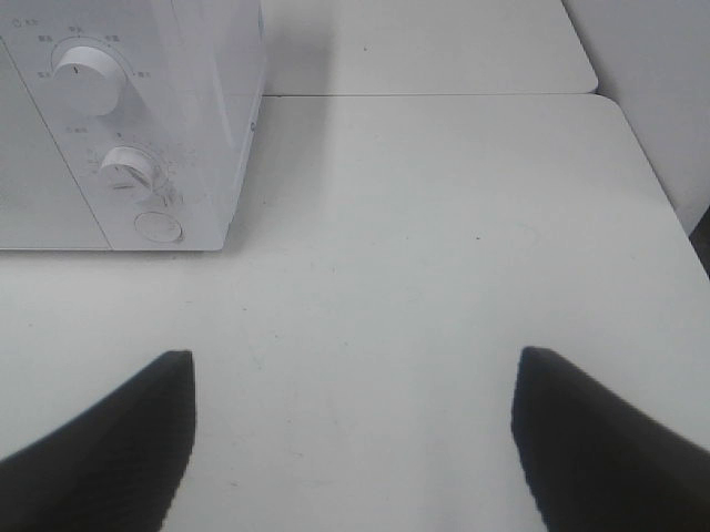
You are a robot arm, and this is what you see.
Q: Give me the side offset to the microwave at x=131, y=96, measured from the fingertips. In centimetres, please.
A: 13.4 cm left
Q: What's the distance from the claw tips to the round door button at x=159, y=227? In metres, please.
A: about 0.361 m
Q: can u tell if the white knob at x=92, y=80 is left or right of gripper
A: left
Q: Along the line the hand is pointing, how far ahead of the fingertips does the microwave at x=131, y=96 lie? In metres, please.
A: about 0.261 m
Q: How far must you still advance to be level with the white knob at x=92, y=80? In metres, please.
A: about 0.236 m
